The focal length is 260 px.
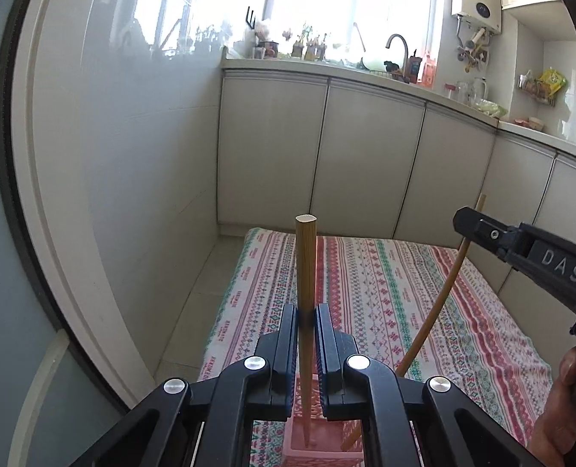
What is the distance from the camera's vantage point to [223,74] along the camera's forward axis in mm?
865

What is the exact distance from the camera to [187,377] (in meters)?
0.590

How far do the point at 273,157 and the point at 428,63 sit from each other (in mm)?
1237

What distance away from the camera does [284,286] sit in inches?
18.64

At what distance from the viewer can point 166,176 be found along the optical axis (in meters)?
0.621

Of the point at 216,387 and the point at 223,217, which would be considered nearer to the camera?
the point at 216,387

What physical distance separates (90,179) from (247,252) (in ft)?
1.142

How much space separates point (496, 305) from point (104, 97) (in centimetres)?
87.7

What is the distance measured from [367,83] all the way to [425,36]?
994 millimetres

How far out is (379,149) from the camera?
3.219ft

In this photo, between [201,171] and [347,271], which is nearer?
[347,271]

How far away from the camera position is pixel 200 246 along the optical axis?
962mm

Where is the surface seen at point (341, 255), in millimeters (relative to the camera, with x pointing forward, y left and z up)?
(579, -119, -50)

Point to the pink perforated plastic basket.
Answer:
[321, 450]

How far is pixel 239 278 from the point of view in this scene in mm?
475

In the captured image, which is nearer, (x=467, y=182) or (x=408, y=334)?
(x=408, y=334)

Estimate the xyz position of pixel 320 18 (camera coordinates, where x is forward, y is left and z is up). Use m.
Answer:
(1.221, -0.166, 1.336)

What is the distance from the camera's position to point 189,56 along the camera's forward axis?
56.8 cm
